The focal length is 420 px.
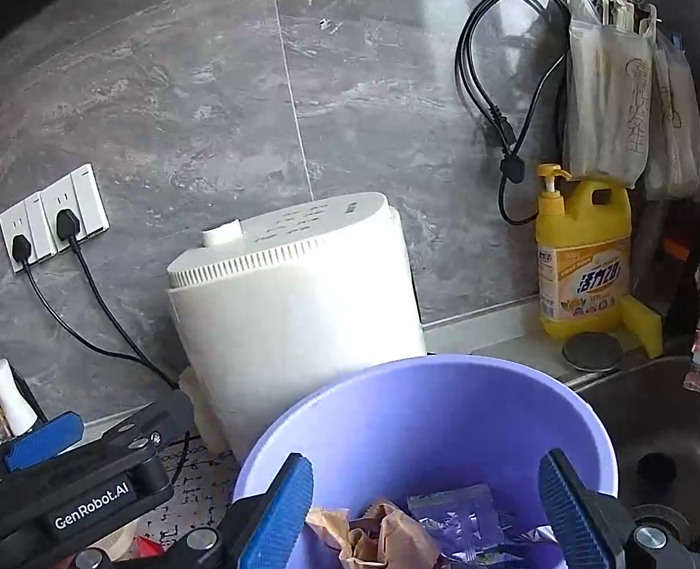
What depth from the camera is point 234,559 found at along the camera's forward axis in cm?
6.9

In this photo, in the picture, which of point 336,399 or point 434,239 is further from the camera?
point 434,239

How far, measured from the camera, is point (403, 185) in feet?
1.666

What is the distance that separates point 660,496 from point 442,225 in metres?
0.467

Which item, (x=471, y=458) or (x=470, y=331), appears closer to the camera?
(x=471, y=458)

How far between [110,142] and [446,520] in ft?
1.765

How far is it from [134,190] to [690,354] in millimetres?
753

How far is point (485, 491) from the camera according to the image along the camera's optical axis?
0.897ft

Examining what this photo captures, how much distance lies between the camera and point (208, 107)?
44.9 cm

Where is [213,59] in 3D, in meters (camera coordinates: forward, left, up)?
(0.431, 0.171, 0.269)

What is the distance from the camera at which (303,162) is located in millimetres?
485

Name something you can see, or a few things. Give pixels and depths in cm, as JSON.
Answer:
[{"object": "purple basin", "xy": [424, 411], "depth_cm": 27.8}, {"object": "yellow detergent bottle", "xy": [585, 261], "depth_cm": 47.7}]

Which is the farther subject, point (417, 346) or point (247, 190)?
point (247, 190)

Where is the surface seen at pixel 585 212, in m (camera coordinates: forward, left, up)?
(0.466, -0.290, 0.100)

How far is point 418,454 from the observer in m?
0.288

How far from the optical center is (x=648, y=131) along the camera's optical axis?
0.421 metres

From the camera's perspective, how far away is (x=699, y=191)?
1.432ft

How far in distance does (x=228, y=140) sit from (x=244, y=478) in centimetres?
38.8
